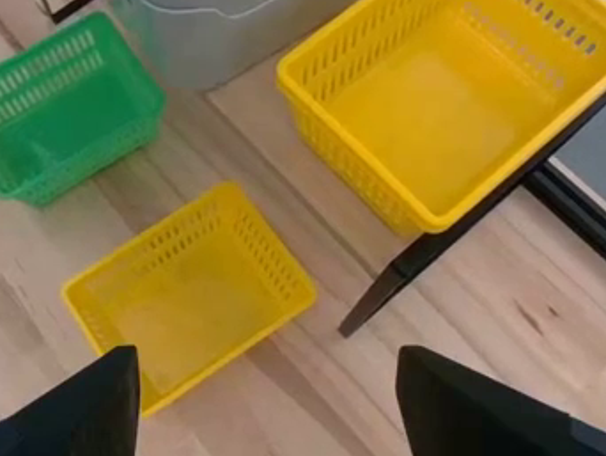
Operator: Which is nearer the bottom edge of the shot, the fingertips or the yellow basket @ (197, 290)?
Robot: The fingertips are closer to the bottom edge than the yellow basket @ (197, 290).
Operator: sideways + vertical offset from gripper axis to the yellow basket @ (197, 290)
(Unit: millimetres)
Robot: The gripper should go 31 mm to the left and 124 mm down.
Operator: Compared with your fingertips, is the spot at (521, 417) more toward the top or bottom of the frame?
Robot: The spot at (521, 417) is closer to the bottom edge than the fingertips.
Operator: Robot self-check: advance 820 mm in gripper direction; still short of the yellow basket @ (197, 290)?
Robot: nope
